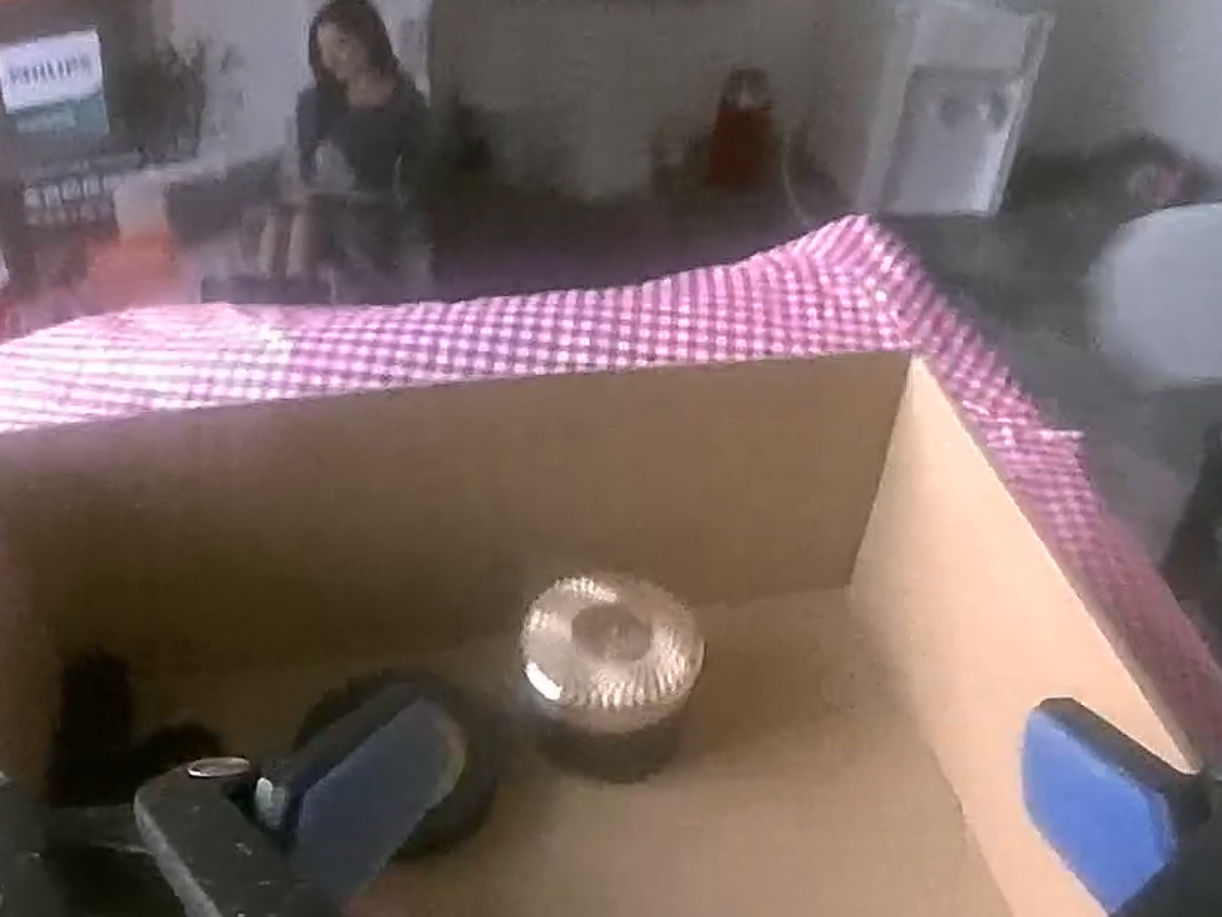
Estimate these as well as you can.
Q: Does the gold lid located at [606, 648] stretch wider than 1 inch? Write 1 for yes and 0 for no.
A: 1
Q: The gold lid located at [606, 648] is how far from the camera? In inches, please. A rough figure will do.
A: Roughly 13 inches.
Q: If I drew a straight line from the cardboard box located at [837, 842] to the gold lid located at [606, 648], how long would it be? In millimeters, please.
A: Roughly 94 millimeters.
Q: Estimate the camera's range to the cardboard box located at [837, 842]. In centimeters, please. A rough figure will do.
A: Roughly 33 centimeters.
